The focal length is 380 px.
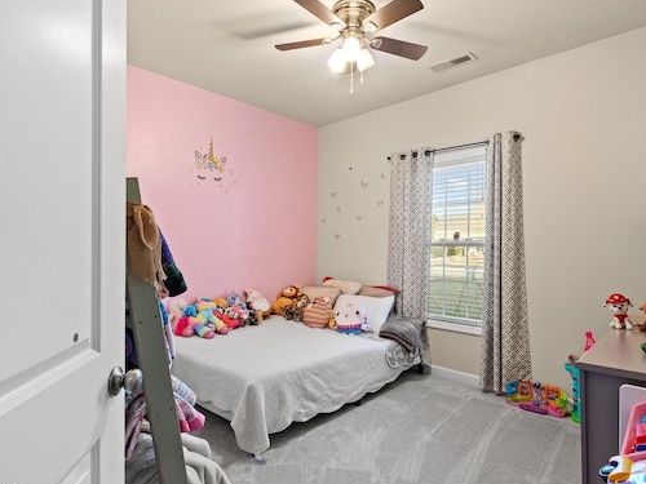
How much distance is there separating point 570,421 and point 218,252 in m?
3.15

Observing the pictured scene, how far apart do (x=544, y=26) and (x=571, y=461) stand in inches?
106

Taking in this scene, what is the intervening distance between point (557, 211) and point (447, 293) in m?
1.16

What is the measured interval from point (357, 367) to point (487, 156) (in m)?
2.02

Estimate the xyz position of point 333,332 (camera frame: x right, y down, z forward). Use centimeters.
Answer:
(10, 82, 341)

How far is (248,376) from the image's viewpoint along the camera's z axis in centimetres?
227

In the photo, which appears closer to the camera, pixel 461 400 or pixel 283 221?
pixel 461 400

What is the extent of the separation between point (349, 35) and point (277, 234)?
235 cm

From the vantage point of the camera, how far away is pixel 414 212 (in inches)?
143

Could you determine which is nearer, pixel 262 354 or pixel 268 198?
pixel 262 354

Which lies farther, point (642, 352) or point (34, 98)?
point (642, 352)

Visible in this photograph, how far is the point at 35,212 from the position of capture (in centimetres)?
54

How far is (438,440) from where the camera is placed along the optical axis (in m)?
2.40

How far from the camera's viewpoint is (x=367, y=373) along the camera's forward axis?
2940 mm

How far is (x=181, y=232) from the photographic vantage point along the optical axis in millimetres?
3384

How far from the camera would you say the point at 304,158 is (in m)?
4.49

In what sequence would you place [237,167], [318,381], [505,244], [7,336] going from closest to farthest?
[7,336] → [318,381] → [505,244] → [237,167]

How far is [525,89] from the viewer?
3.02m

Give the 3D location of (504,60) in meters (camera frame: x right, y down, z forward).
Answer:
(1.40, -1.41, 2.94)

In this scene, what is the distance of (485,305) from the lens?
3150 millimetres

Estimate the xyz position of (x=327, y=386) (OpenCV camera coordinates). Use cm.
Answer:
(3, 101, 263)

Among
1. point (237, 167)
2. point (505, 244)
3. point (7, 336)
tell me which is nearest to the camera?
point (7, 336)

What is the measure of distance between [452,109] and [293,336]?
2.47 m
